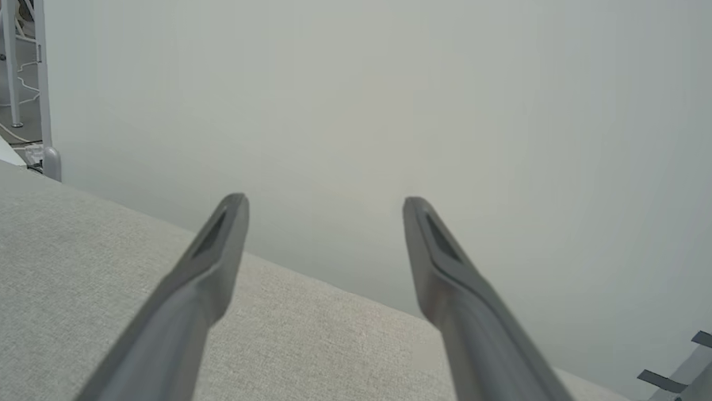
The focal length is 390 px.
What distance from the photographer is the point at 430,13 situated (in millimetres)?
443

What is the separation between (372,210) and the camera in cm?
56.2

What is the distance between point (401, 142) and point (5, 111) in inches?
56.86

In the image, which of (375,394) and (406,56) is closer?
(375,394)

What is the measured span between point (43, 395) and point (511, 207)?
1.623 ft

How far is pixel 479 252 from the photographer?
0.545 meters

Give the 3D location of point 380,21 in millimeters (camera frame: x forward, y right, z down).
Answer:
(459, 29, -215)

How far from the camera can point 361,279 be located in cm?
61.3

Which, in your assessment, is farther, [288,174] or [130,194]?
[130,194]

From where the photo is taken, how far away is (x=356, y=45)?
18.76 inches

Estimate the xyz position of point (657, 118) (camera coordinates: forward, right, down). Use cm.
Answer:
(43.3, 31.4, -8.6)

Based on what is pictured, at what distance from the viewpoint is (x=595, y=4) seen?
405 millimetres

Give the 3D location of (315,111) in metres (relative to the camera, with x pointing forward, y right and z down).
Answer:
(0.525, -0.055, -0.121)

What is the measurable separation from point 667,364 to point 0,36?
2478 mm

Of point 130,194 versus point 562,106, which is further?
point 130,194

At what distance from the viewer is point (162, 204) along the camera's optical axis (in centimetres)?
66.9

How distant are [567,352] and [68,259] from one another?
617 millimetres

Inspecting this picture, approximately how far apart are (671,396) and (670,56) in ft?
1.473

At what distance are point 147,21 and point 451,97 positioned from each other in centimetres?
45.3

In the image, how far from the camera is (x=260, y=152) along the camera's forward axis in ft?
1.880

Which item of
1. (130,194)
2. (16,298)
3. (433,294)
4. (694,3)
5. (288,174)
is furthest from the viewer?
(130,194)

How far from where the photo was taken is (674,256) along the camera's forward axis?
48.5 centimetres

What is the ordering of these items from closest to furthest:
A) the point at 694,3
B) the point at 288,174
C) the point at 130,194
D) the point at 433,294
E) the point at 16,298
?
the point at 433,294 < the point at 16,298 < the point at 694,3 < the point at 288,174 < the point at 130,194
